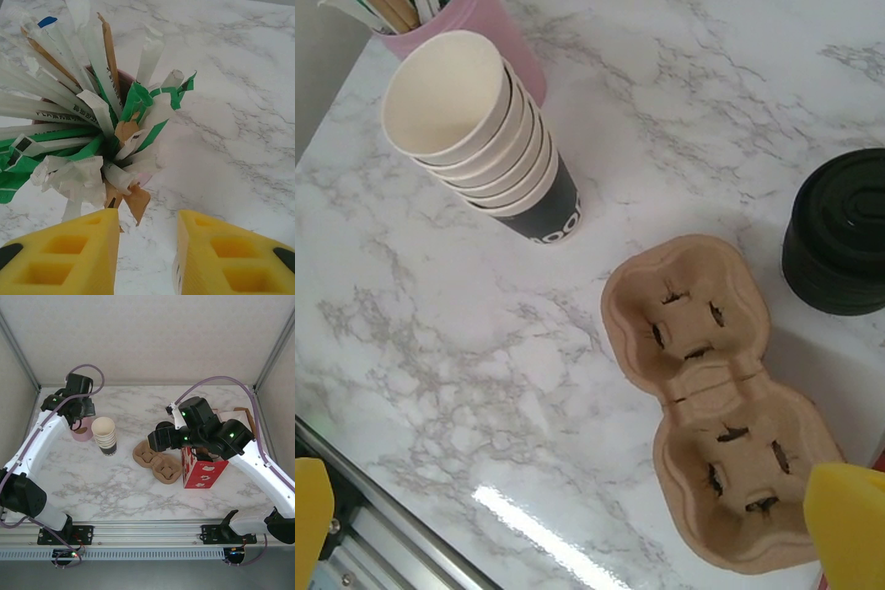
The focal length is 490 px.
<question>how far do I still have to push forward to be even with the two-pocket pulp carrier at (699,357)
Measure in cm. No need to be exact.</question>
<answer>23 centimeters</answer>
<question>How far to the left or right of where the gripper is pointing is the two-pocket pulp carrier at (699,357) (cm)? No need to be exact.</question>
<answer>9 centimeters to the right</answer>
